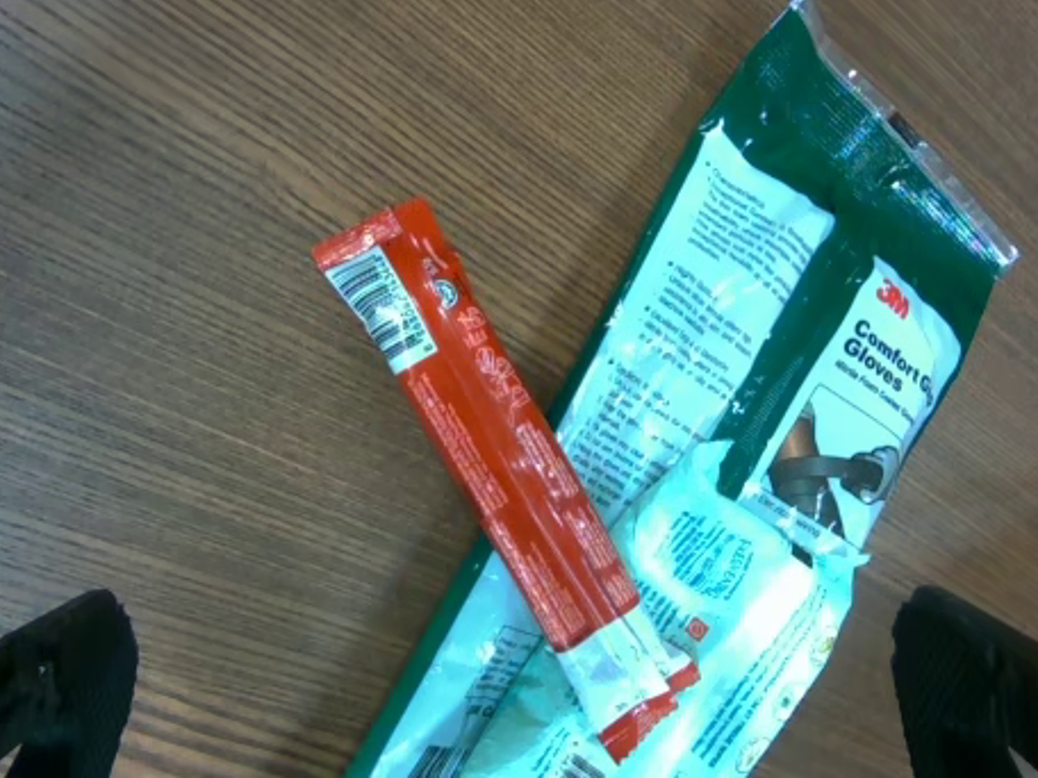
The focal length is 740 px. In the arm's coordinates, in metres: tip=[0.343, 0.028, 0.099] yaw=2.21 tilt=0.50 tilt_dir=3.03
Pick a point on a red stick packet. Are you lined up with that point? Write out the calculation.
Red stick packet: pixel (392, 269)
Spot straight below the gripper: (367, 454)
Gap right in the image ≈ 0.006 m
Gap up in the image ≈ 0.049 m
Image right, in the arm's axes = (cos(yaw), sin(yaw)) = (cos(2.21), sin(2.21)) = (-0.597, 0.803)
Image up, in the arm's axes = (-sin(yaw), cos(yaw)) = (-0.803, -0.597)
Move = gap right × image right + gap up × image up = 0.006 × (-0.597, 0.803) + 0.049 × (-0.803, -0.597) = (-0.043, -0.024) m
Target = tip + move = (0.343, 0.028) + (-0.043, -0.024) = (0.300, 0.004) m
Length of the move = √((-0.043)² + (-0.024)²) = 0.049 m
Lined up (within 0.02 m)? 0.049 ≥ 0.02, so no
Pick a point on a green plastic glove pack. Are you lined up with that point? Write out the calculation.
Green plastic glove pack: pixel (761, 378)
Spot straight below the gripper: (367, 454)
Gap right in the image ≈ 0.120 m
Gap up in the image ≈ 0.018 m
Image right, in the arm's axes = (cos(yaw), sin(yaw)) = (cos(2.21), sin(2.21)) = (-0.597, 0.803)
Image up, in the arm's axes = (-sin(yaw), cos(yaw)) = (-0.803, -0.597)
Move = gap right × image right + gap up × image up = 0.120 × (-0.597, 0.803) + 0.018 × (-0.803, -0.597) = (-0.086, 0.086) m
Target = tip + move = (0.343, 0.028) + (-0.086, 0.086) = (0.257, 0.114) m
Length of the move = √((-0.086)² + 0.086²) = 0.122 m
Lined up (within 0.02 m)? 0.122 ≥ 0.02, so no
